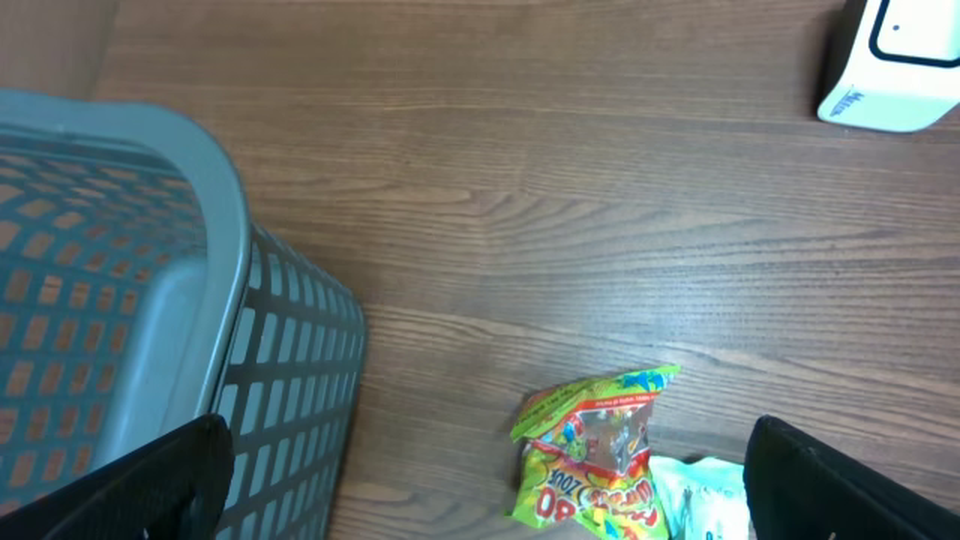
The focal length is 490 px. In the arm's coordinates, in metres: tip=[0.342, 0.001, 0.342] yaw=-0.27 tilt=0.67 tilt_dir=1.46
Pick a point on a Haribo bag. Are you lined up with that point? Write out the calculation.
Haribo bag: pixel (600, 456)
Going straight down, the gripper lands at: (528, 388)
Error right in the picture ≈ 0.058 m
Error up in the picture ≈ -0.050 m
Picture right, in the arm's axes = (cos(yaw), sin(yaw)) = (cos(-0.27), sin(-0.27)) = (0.964, -0.267)
Picture up, in the arm's axes = (-sin(yaw), cos(yaw)) = (0.267, 0.964)
Move = error right · picture right + error up · picture up = 0.058 · (0.964, -0.267) + (-0.050) · (0.267, 0.964) = (0.043, -0.064) m
Goal = tip + move = (0.342, 0.001) + (0.043, -0.064) = (0.385, -0.063) m
Length of the move = √(0.043² + (-0.064)²) = 0.077 m
Lined up (within 0.02 m)? 0.077 ≥ 0.02, so no
